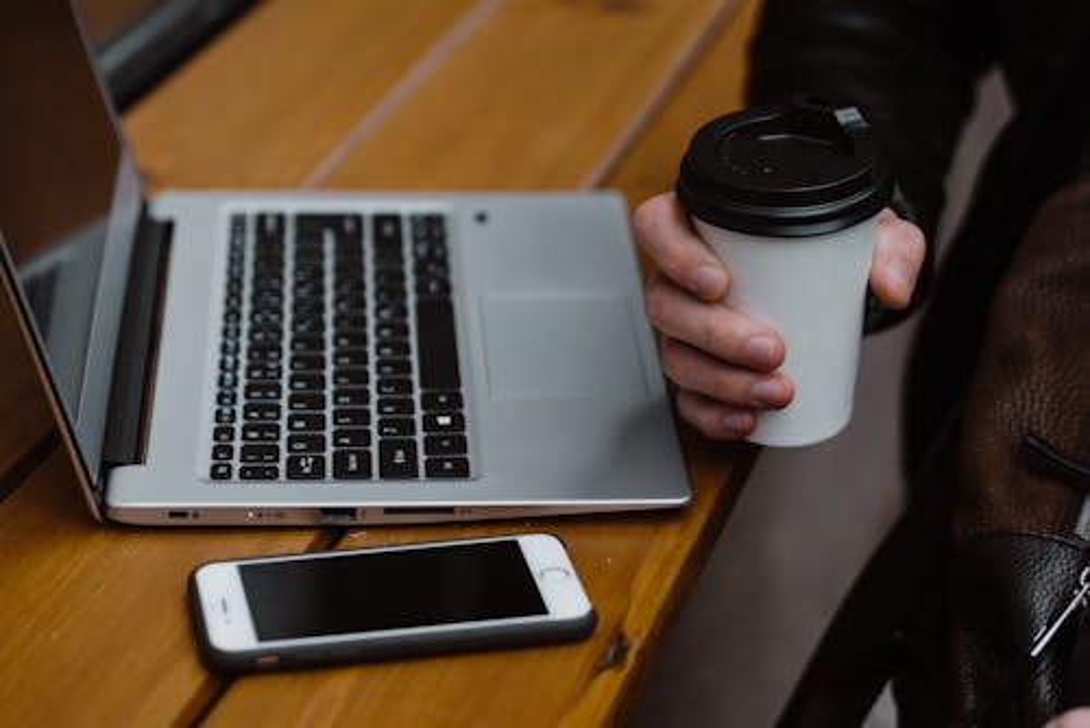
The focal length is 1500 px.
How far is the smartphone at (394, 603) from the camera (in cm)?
67.3
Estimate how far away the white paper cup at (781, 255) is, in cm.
68.1
